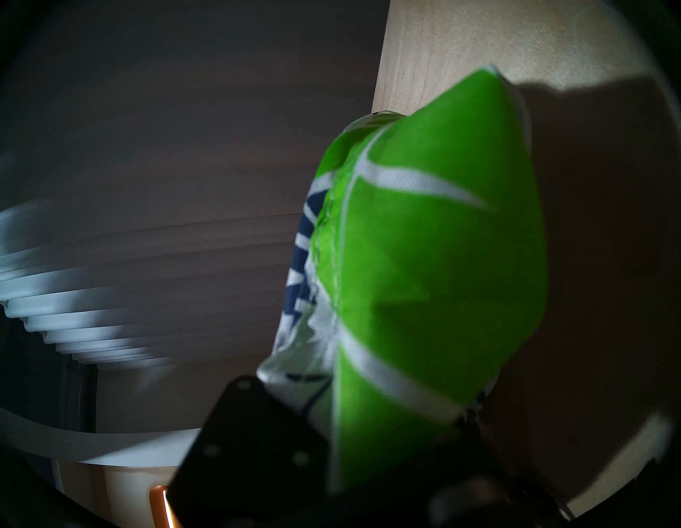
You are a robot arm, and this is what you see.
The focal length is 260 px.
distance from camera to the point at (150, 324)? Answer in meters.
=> I'd say 1.491 meters.
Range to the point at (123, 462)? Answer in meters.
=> I'd estimate 1.206 meters.
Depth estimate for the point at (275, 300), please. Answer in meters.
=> Close to 1.547 meters.
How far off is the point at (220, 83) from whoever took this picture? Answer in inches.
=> Looks like 24.0 inches.
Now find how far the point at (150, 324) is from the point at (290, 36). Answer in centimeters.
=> 169.3 centimeters or so.
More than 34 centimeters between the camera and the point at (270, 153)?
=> Yes
